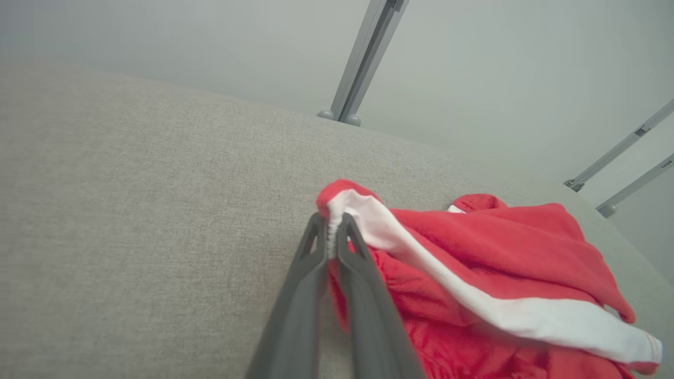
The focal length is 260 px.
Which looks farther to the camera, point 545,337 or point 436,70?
point 436,70

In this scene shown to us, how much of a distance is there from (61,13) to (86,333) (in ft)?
1.780

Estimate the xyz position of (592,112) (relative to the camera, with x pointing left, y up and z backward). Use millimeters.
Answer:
(-741, 208, -716)

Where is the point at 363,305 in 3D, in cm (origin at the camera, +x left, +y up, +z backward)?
(-0.7, -3.0, -6.4)

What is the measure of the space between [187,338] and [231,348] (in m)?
0.019

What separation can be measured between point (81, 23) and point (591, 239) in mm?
829

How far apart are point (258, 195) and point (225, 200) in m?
0.022

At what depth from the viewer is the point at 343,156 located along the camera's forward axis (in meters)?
0.257

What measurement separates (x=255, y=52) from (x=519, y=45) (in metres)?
0.568

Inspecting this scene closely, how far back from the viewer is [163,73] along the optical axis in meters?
0.470

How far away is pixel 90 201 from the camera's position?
134 mm

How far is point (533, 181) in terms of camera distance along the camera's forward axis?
0.423 m

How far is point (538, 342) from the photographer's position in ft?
0.445

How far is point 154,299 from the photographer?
0.371 feet

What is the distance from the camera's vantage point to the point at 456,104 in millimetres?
647

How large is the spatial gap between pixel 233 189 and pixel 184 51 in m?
0.419

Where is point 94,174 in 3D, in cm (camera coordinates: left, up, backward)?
(14.3, 0.6, -14.7)

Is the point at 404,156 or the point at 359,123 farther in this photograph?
the point at 359,123

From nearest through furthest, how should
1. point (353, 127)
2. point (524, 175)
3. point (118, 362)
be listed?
point (118, 362) → point (353, 127) → point (524, 175)

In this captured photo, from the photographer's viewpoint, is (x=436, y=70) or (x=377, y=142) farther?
(x=436, y=70)

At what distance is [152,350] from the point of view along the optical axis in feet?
0.331

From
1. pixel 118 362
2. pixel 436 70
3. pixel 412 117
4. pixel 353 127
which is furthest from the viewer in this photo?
pixel 412 117

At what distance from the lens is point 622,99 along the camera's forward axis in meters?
0.695
